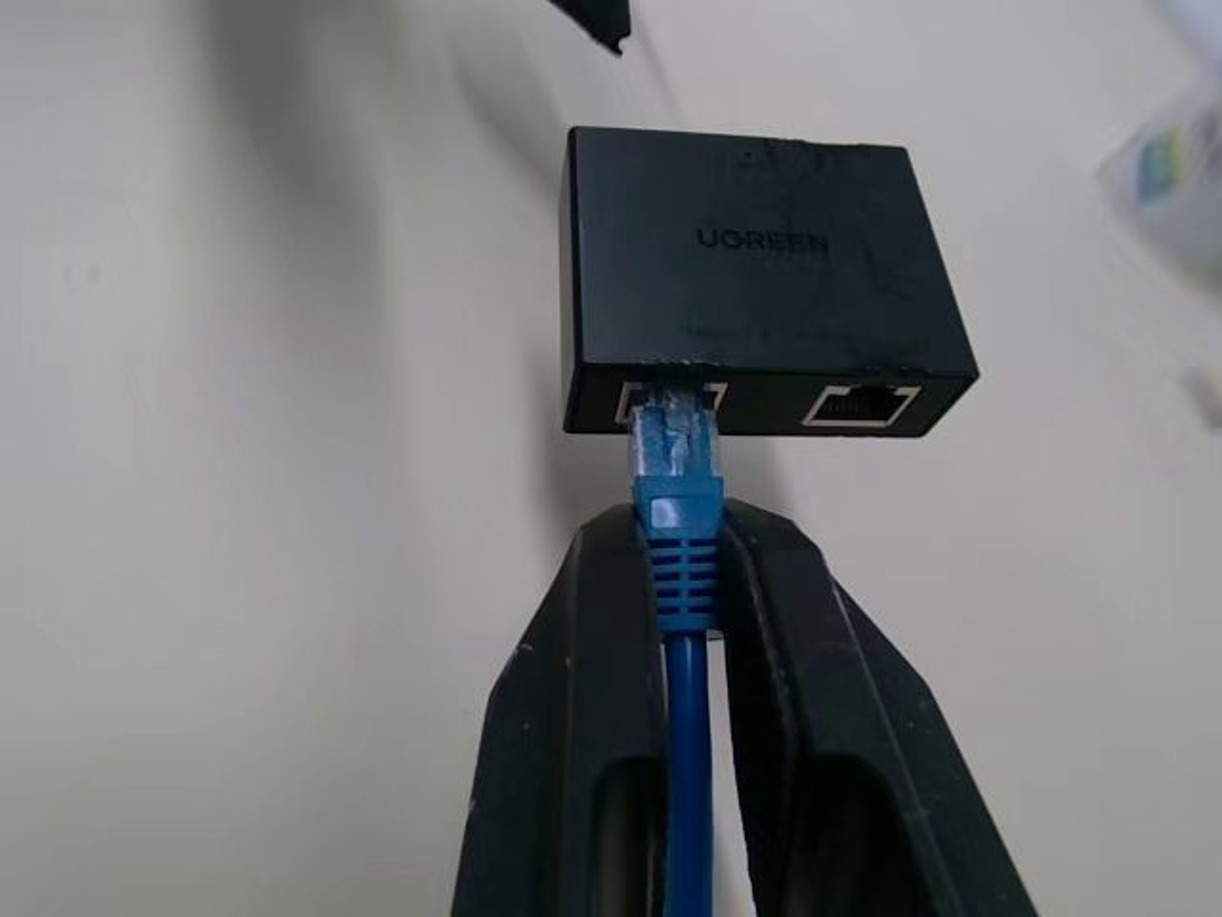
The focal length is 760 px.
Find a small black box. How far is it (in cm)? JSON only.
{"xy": [770, 272], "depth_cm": 10.3}
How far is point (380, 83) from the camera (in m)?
0.192
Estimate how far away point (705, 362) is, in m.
0.095
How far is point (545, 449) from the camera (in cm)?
15.5
